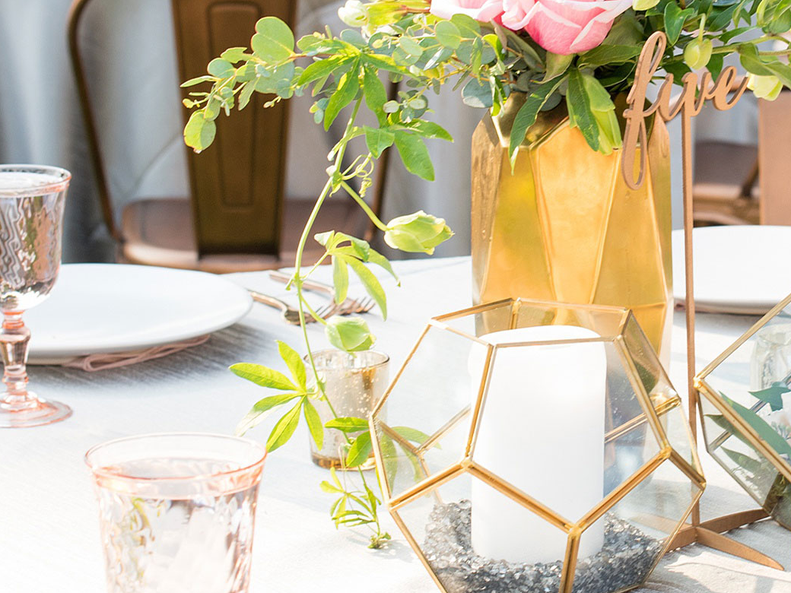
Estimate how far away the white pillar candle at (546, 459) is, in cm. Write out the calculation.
Edge pixels: (540, 326), (533, 564)
Physical size ≈ 12.3 cm
Size in the image = √((540 − 533)² + (564 − 326)²) = 238 px
Focal length ≈ 4340 px
Distance from the camera = focal length × physical size / size in the image = 4340 × 12.3 / 238 = 224.3 cm
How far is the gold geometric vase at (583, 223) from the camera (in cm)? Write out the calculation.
Edge pixels: (658, 118), (658, 353)
Physical size ≈ 12.8 cm
Size in the image = 353 − 118 = 235 px
Distance from the camera = focal length × physical size / size in the image = 4340 × 12.8 / 235 = 236.4 cm
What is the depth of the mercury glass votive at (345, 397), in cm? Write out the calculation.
Edge pixels: (338, 348), (334, 468)
Physical size ≈ 6.7 cm
Size in the image = √((338 − 334)² + (468 − 348)²) = 120 px
Distance from the camera = focal length × physical size / size in the image = 4340 × 6.7 / 120 = 242.3 cm
